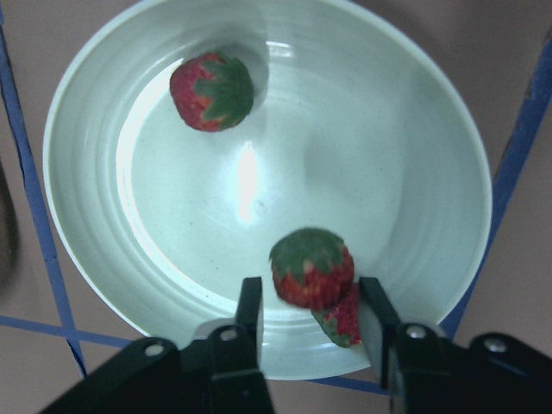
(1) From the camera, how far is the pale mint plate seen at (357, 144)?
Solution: 17.7 cm.
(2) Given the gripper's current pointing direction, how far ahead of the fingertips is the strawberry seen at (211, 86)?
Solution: 0.7 cm.
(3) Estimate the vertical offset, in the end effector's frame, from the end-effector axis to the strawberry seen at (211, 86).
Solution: 8.3 cm up.
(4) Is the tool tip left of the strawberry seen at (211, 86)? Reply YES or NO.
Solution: NO.
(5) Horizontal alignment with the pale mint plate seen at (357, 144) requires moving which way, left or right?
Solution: Right.
